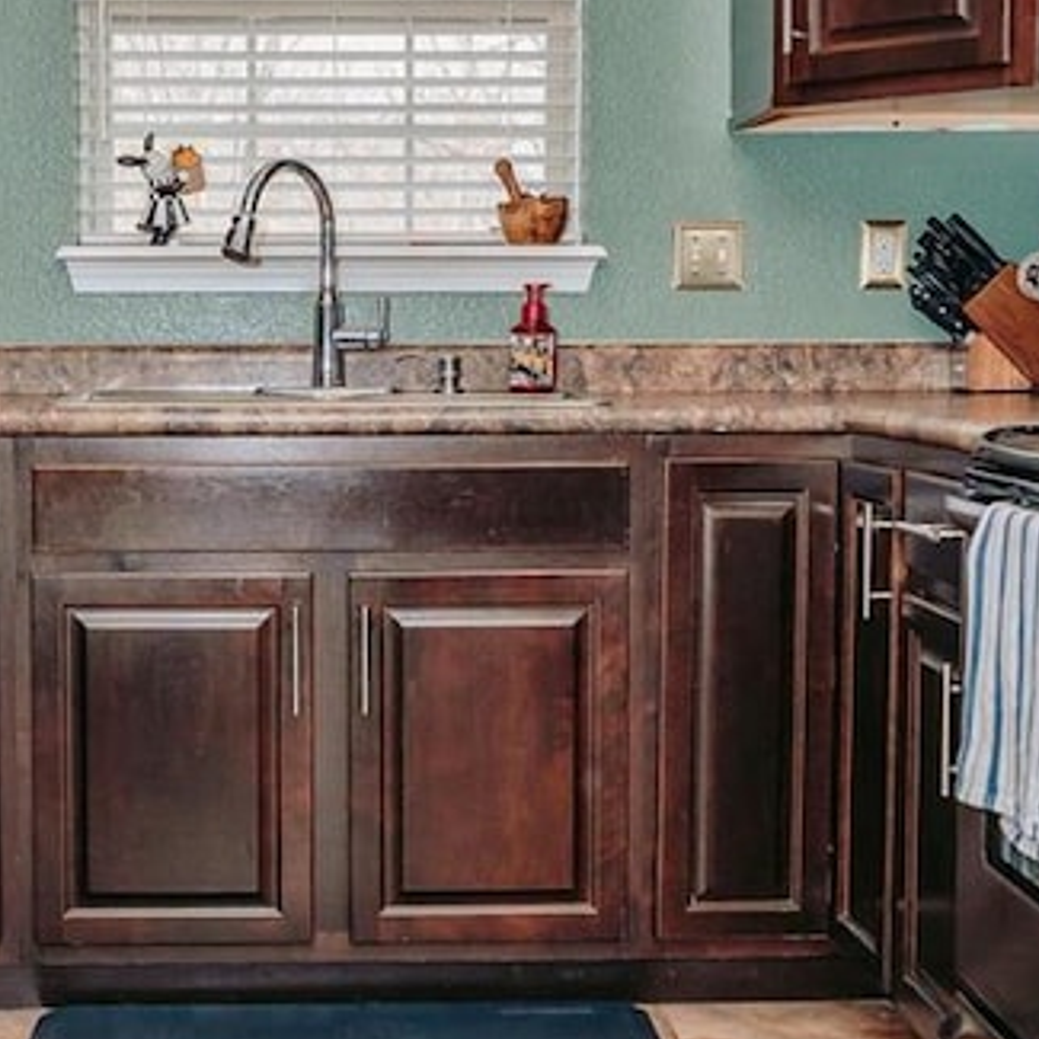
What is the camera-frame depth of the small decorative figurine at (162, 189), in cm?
342.4
